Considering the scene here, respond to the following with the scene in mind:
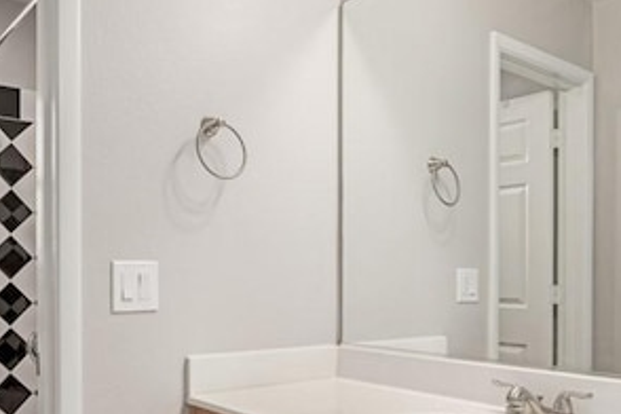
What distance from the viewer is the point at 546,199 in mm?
1666

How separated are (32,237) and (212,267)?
168 cm

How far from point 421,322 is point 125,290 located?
0.89m

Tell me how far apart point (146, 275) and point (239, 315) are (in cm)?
33

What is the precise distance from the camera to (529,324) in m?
1.64

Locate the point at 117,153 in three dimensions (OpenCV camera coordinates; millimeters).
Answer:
(-494, -134, 1527)

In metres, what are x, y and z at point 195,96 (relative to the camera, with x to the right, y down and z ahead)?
(-0.33, -0.30, 1.71)

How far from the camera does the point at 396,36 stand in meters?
2.04

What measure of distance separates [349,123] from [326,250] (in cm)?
43

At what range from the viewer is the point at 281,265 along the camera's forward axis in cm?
188

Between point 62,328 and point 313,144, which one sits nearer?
point 62,328

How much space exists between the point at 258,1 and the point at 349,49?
37 centimetres

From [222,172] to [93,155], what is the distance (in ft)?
1.30

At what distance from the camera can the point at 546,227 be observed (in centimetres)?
166

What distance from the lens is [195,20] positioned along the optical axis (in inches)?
68.4

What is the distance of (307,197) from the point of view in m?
1.99

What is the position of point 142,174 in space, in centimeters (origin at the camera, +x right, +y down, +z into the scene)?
(-44, -8, 157)

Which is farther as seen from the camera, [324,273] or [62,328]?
[324,273]

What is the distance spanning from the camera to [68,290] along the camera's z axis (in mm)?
1396

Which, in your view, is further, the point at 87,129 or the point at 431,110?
the point at 431,110

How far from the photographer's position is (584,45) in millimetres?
1619
